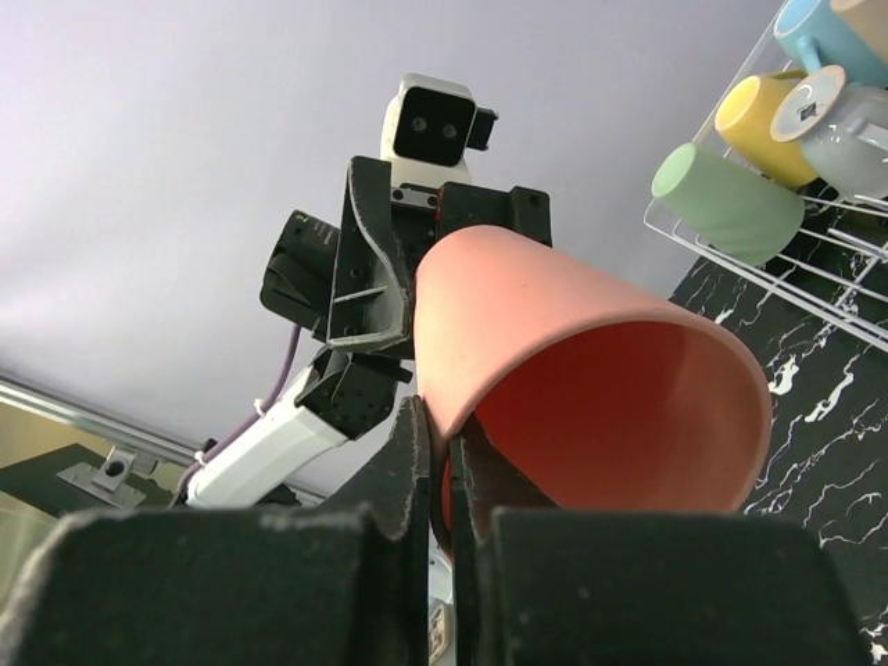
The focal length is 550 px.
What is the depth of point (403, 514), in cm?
7.2
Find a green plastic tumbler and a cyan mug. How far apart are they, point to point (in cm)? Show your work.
Green plastic tumbler: at (744, 214), depth ≈ 52.1 cm
Cyan mug: at (812, 35), depth ≈ 48.3 cm
Gap in the image plane ≈ 15.8 cm
Depth gap = 52.1 - 48.3 = 3.8 cm
Straight-line distance = √(gap in the image plane² + depth gap²) = √(15.8² + 3.8²) = 16.3 cm
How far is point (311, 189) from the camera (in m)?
0.700
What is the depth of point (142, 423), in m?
0.848
